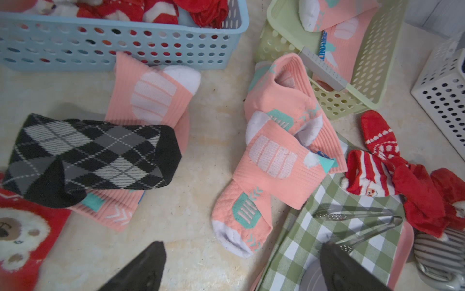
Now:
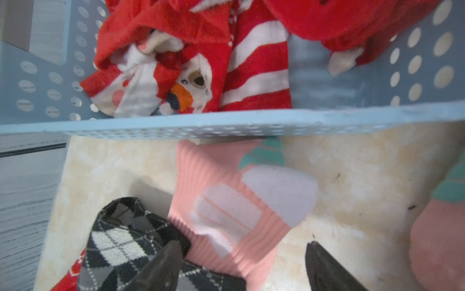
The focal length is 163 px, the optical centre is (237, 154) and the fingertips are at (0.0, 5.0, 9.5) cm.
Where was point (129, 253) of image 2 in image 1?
[73, 142]
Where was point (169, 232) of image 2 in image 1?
[110, 124]
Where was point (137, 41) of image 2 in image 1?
out of view
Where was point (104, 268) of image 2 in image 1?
[45, 158]
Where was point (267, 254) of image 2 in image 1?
[183, 113]
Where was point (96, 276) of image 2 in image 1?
[37, 165]
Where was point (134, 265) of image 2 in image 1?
[81, 150]
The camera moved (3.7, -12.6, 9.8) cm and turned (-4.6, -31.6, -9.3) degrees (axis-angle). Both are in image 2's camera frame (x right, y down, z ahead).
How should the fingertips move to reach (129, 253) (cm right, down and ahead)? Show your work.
In image 1: (73, 142)
Lens distortion: small
Corrected for the turn = (73, 142) rotated by (4.6, 31.6, 9.3) degrees = (200, 120)
Parallax in y = 120 - 253 = -133 px
Pixels from centre = 120 - 154 = -34 px
Depth = (focal length · move down - pixels from centre · move ahead) / parallax = (163 · (-12.6) - (-34) · 9.8) / (-133) = (-2053.8 - (-333.2)) / (-133) = -1720.6 / (-133) = 12.9 cm
Right of the camera ≈ -8.7 cm
Down from the camera ≈ 7.3 cm
From the fingertips = (right, down, depth) - fingertips = (-8.7, 7.3, 12.9) - (0.0, 5.0, 9.5) = (-8.7, 2.3, 3.4) cm
Between the fingers? no
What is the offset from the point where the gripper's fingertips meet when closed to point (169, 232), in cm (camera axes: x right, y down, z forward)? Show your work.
In image 1: (110, 124)
Lens distortion: small
Corrected for the turn = (110, 124) rotated by (4.6, 31.6, 9.3) degrees = (223, 108)
Parallax in y = 108 - 232 = -124 px
Pixels from centre = 108 - 154 = -46 px
Depth = (focal length · move down - pixels from centre · move ahead) / parallax = (163 · (-12.6) - (-46) · 9.8) / (-124) = (-2053.8 - (-450.8)) / (-124) = -1603 / (-124) = 12.9 cm
Right of the camera ≈ -5.5 cm
Down from the camera ≈ 5.8 cm
From the fingertips = (right, down, depth) - fingertips = (-5.5, 5.8, 12.9) - (0.0, 5.0, 9.5) = (-5.5, 0.8, 3.4) cm
Between the fingers? no
